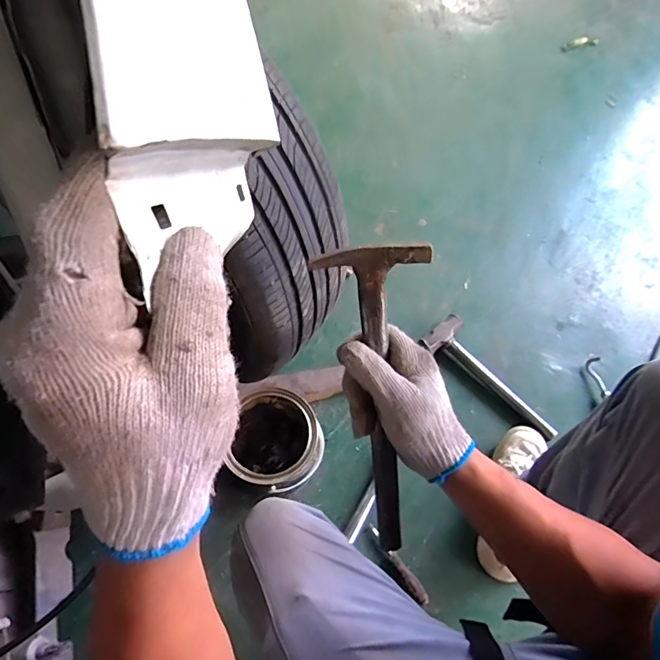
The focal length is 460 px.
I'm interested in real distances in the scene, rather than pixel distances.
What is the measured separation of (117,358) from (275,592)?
1.591 ft

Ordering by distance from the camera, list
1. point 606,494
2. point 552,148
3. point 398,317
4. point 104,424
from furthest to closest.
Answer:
1. point 552,148
2. point 398,317
3. point 606,494
4. point 104,424

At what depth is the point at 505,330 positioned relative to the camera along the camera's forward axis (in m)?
1.042

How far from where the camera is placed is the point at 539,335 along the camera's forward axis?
3.446ft

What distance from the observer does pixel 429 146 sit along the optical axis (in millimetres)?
1349

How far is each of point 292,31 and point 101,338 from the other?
5.393 ft

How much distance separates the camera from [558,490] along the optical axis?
1.916 ft

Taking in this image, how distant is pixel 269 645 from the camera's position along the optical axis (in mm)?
513

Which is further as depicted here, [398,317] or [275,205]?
[398,317]

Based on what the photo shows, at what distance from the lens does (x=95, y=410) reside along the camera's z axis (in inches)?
5.93

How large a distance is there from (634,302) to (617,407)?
0.702 meters

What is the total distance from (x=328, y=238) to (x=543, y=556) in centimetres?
41.9

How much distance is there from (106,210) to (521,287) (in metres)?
1.098

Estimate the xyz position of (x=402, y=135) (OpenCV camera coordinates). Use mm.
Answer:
(221, -588, 1385)

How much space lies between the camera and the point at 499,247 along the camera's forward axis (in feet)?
3.828

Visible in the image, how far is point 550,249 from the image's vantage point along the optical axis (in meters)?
1.169

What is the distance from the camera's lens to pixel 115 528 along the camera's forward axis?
179 mm

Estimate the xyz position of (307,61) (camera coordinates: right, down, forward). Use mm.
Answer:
(-70, -834, 1420)

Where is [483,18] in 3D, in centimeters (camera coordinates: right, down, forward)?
(54.1, -110.0, 161.4)

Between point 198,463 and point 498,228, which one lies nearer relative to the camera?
point 198,463

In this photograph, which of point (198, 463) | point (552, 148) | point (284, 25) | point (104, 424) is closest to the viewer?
point (104, 424)

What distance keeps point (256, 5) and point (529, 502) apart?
180.2 centimetres

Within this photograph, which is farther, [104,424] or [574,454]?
[574,454]
